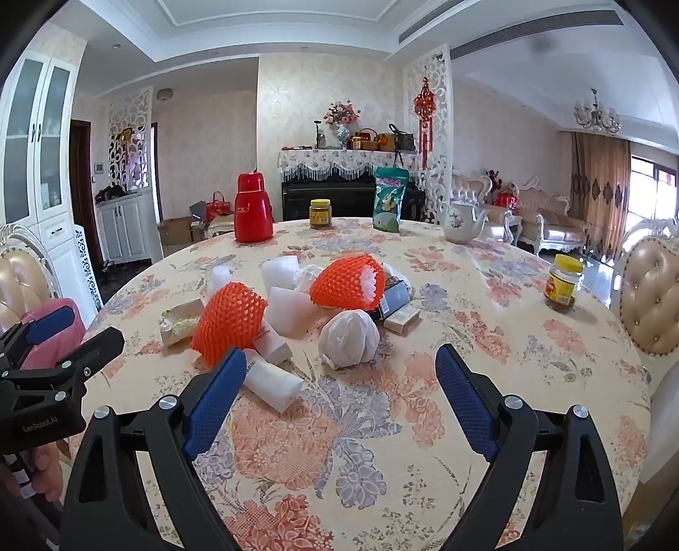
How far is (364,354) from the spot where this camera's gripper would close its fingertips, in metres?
0.192

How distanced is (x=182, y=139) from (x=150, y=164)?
0.943 metres

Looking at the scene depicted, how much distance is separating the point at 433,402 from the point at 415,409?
0.024 metres

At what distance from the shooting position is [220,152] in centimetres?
337.3

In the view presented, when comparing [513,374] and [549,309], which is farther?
[549,309]

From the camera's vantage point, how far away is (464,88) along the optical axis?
8.705 ft

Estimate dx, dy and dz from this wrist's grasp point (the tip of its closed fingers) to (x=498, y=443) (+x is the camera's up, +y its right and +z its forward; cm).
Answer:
(-1.4, 4.8, -7.0)

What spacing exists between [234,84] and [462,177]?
11.439 feet

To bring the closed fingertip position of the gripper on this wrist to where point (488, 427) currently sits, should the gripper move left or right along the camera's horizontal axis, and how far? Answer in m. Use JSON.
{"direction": "right", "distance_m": 0.047}

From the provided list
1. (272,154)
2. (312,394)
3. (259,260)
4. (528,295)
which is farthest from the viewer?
(272,154)

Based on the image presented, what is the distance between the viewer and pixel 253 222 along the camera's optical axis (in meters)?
0.799

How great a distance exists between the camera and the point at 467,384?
8.6 centimetres

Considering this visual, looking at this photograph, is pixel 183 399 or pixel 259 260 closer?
pixel 183 399

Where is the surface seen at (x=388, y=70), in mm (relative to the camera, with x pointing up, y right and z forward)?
(2579, 575, 2416)

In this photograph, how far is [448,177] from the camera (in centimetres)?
224.3

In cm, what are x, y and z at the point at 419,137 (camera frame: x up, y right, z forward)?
(158.8, 86.1, 250.2)

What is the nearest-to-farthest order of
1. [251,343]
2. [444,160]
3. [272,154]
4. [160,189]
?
1. [251,343]
2. [444,160]
3. [272,154]
4. [160,189]

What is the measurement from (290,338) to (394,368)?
0.152 m

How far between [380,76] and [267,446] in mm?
3487

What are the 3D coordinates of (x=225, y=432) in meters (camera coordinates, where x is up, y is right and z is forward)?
(-0.153, -0.116, 0.211)

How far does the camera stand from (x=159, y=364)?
28.5 cm

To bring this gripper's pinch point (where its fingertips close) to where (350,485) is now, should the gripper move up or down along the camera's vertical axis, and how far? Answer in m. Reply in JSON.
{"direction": "down", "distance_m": 0.135}

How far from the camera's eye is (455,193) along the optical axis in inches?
116.13

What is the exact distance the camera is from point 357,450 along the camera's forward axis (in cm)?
20.4

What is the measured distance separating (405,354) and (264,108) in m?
2.957

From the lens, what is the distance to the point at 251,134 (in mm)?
3390

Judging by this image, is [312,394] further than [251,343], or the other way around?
[251,343]
